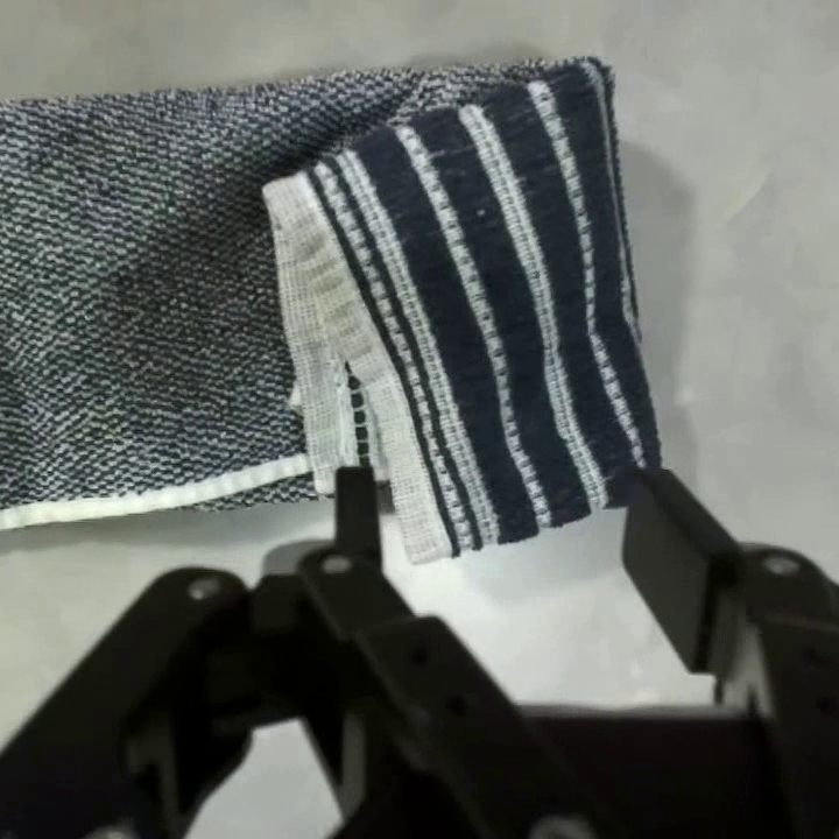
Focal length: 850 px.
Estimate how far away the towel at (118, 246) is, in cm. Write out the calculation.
True span: about 13.7 cm
Edge pixels: (110, 95), (133, 513)
Span in pixels = sqrt((133 - 110)^2 + (513 - 95)^2) = 419 px
Depth = focal length * true span / span in pixels = 850 * 13.7 / 419 = 27.8 cm
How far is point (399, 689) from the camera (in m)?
0.090
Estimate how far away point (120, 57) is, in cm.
29.5
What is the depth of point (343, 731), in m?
0.109
